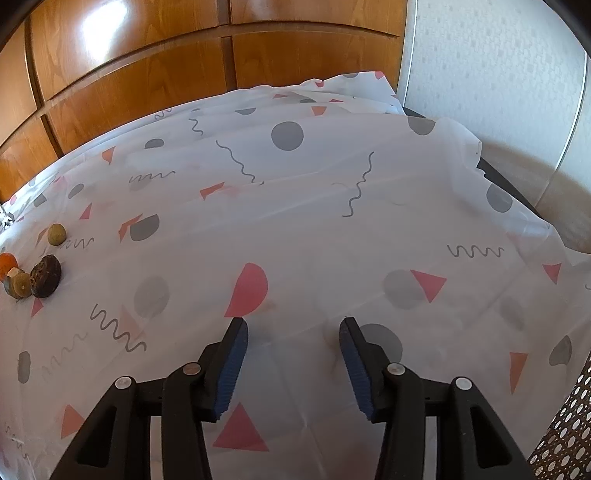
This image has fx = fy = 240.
> Work out which of the spot at <419, 268> and the spot at <297, 362> is closer to the camera.
(A) the spot at <297, 362>
(B) the spot at <419, 268>
A
> Distance of the spot at <218, 171> from the lens?
(A) 22.8cm
(B) 5.0cm
(C) 10.7cm
A
> Length of the straight line joining the spot at <384, 326> and the spot at <232, 86>?
(A) 4.6cm
(B) 45.2cm
(C) 21.1cm
(D) 9.9cm
B
> Quick one: depth of the spot at <441, 175>?
(A) 50.5cm
(B) 32.0cm
(C) 20.3cm
C
> which one closer to camera, the spot at <232, 86> or the spot at <213, 318>?
(A) the spot at <213, 318>
(B) the spot at <232, 86>
A
> What is the distance between the camera and the spot at <384, 326>?
(A) 11.9cm
(B) 8.5cm
(C) 16.8cm
A
